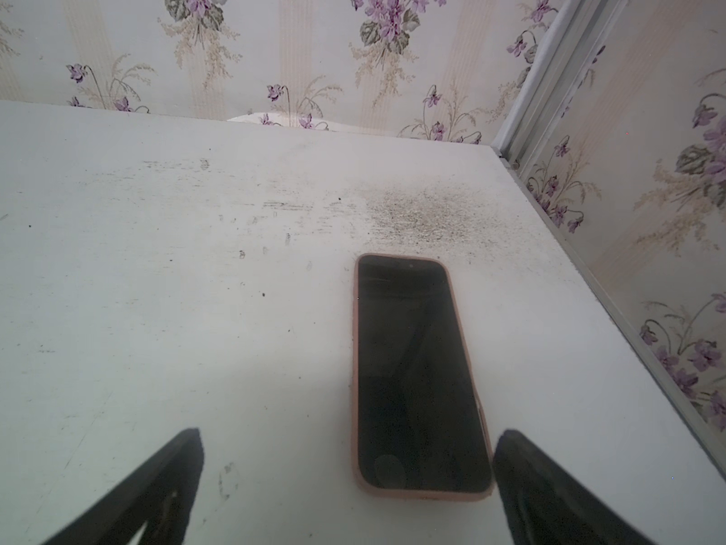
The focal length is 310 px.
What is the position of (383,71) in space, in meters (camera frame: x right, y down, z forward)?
(0.025, -0.243, 0.395)

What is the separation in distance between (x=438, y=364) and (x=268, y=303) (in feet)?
0.393

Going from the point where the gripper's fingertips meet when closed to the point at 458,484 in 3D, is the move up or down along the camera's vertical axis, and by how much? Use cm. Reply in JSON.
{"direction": "down", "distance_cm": 4.9}

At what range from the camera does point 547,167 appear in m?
0.437

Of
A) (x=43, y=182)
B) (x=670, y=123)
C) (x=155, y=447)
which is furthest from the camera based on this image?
(x=670, y=123)

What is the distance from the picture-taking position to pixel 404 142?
40.0 cm

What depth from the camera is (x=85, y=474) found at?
0.138m

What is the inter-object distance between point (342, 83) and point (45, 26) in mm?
336

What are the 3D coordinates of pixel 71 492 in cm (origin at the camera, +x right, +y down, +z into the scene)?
(-13.4, 9.5, 13.3)

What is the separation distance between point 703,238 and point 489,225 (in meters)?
0.168

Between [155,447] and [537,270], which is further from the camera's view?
[537,270]

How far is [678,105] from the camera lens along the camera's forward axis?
0.965ft

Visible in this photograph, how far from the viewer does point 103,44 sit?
1.096 ft

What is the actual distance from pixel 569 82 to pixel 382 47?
0.776 ft

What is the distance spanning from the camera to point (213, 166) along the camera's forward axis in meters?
0.306

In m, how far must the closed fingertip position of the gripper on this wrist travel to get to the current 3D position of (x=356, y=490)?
0.079

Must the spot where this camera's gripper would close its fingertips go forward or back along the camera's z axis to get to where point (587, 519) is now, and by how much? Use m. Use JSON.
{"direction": "back", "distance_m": 0.031}

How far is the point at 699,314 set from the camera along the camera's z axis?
27.6 cm

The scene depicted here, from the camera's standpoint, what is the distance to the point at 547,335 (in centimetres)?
23.5

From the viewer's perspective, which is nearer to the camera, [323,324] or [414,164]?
[323,324]

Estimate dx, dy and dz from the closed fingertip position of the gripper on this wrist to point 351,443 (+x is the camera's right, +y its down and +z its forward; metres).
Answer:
(0.000, 0.037, 0.072)

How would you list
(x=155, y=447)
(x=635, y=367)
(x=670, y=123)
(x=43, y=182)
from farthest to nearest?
(x=670, y=123), (x=43, y=182), (x=635, y=367), (x=155, y=447)

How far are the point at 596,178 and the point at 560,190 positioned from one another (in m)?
0.050

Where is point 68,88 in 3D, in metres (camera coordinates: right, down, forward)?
(-0.361, -0.211, 0.352)

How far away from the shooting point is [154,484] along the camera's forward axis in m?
0.069

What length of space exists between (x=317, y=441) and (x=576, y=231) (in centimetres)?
39.0

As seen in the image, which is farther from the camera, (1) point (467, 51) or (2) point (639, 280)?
(1) point (467, 51)
